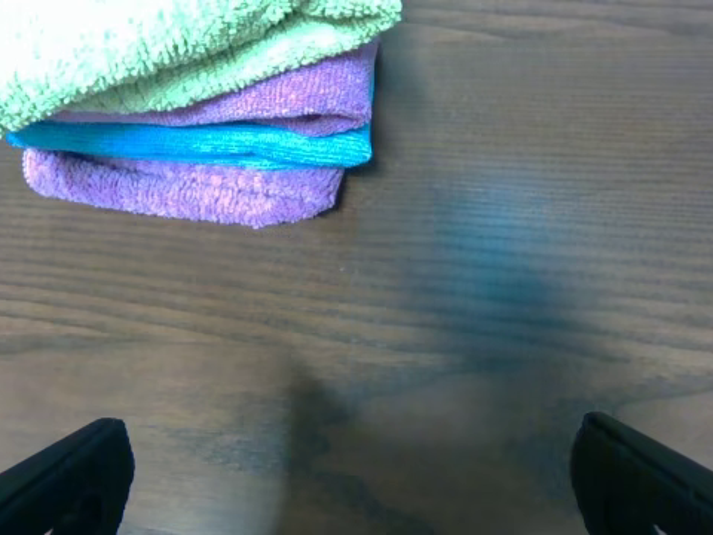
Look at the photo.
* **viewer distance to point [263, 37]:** 15.4 centimeters
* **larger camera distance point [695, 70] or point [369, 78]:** point [695, 70]
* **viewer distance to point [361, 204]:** 21.8 centimeters
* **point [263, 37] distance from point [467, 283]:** 11.7 centimeters
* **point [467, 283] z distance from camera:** 19.6 centimeters
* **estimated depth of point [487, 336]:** 18.5 centimeters
